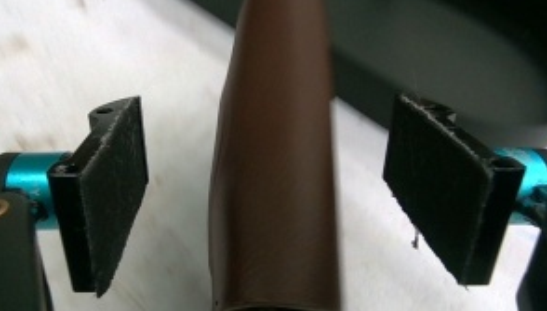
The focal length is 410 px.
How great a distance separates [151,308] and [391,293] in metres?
0.09

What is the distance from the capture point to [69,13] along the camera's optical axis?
9.31 inches

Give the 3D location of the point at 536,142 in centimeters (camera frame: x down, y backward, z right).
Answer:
(-0.6, -20.3, 12.3)

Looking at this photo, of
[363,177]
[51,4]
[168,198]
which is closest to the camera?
[168,198]

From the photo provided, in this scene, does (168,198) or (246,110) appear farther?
(168,198)

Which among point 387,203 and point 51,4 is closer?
point 387,203

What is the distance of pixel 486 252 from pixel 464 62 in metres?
0.21

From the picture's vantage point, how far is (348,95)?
21.7 centimetres

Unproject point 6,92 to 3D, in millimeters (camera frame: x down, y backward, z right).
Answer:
(-33, -194, -137)

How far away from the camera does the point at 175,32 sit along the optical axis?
0.785 ft

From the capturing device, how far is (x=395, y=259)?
17.5 cm

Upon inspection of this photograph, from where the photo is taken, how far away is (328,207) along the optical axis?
0.282 feet

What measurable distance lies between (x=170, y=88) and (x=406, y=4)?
181 millimetres

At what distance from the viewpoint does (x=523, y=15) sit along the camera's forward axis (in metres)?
0.28

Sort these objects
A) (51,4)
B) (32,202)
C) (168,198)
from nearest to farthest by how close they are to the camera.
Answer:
(32,202) → (168,198) → (51,4)

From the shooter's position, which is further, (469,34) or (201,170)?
(469,34)

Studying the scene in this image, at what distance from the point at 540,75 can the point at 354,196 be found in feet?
0.53

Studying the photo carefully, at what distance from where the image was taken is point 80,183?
0.07m

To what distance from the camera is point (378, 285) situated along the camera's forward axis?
16.7 centimetres

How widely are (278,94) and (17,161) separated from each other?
5.9 centimetres

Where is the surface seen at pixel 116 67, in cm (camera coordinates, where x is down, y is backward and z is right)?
(-4.8, -21.5, -8.7)

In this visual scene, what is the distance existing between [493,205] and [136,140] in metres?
0.08

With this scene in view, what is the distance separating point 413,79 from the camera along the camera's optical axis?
24.5cm
